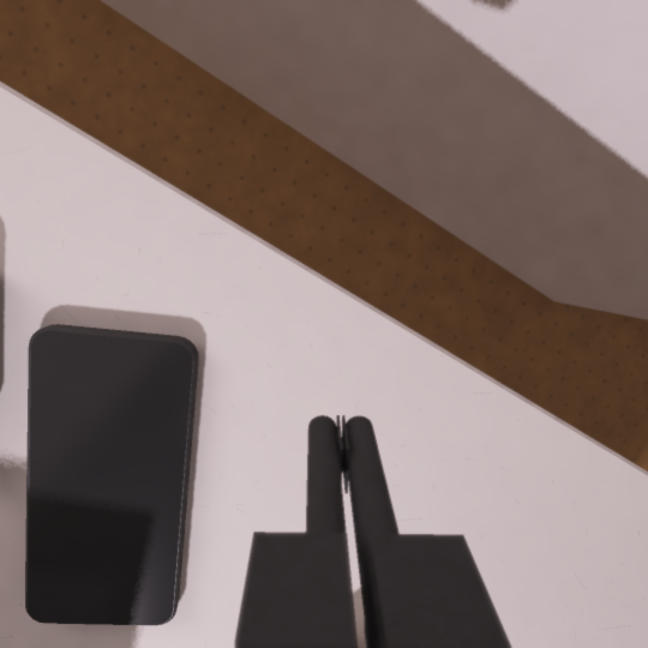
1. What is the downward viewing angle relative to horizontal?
about 77°
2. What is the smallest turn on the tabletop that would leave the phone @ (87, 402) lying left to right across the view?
about 83°
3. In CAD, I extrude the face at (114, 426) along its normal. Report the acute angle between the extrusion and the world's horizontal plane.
about 90°
